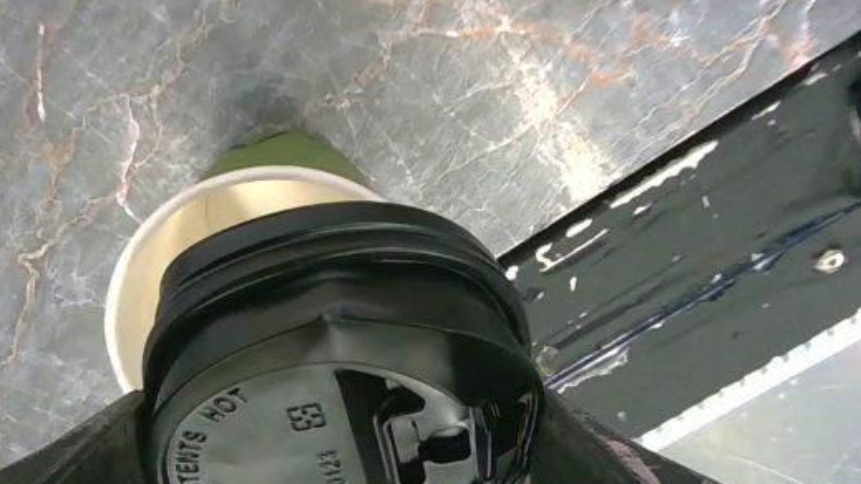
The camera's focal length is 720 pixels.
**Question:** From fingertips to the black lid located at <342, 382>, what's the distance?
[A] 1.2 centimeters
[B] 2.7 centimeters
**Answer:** B

